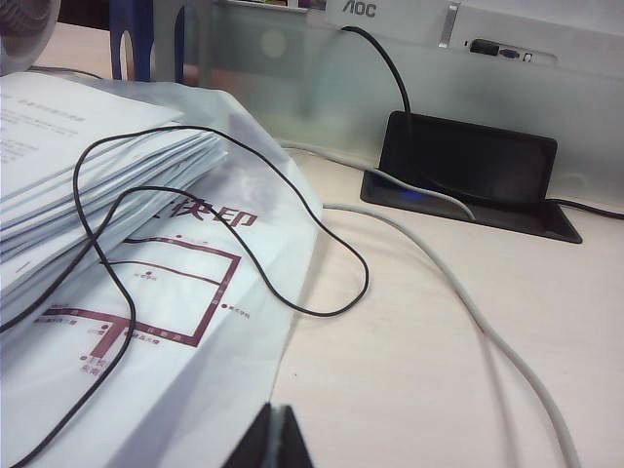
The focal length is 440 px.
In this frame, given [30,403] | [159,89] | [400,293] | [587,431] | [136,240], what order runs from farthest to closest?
[159,89]
[400,293]
[136,240]
[587,431]
[30,403]

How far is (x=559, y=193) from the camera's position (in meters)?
0.649

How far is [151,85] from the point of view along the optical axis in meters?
0.506

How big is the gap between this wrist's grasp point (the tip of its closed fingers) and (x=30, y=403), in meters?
0.198

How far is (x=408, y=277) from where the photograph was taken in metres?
0.414

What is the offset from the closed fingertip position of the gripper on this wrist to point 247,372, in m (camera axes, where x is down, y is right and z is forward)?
(0.051, -0.038, 0.192)

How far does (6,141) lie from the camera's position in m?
0.341

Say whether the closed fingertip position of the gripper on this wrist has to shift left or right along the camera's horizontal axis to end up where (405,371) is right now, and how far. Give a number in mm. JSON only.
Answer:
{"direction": "right", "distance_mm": 69}

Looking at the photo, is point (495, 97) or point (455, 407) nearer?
point (455, 407)

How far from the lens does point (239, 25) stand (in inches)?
24.07

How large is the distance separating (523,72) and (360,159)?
24.1 centimetres

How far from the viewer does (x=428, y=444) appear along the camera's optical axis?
267 millimetres

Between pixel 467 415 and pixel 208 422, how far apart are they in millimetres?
163

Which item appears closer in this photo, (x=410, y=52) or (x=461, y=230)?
(x=461, y=230)

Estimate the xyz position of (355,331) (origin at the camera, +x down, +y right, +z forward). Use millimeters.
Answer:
(75, 27, 341)

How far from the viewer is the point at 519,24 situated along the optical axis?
2.262 feet

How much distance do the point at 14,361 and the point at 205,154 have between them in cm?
24.5

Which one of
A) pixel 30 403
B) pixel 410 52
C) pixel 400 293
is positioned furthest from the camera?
pixel 410 52

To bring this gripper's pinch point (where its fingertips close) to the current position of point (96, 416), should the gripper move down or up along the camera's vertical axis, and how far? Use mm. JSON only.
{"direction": "down", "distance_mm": 56}

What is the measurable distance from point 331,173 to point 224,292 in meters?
0.320

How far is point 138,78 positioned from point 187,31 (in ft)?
0.338

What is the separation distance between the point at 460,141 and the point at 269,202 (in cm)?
30.9

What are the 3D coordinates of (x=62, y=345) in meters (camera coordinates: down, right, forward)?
(0.064, -0.150, 0.259)

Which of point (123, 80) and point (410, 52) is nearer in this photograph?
point (123, 80)

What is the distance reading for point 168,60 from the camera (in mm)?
539

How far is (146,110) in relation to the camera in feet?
1.454

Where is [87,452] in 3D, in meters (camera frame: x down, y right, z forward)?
(0.106, -0.113, 0.216)
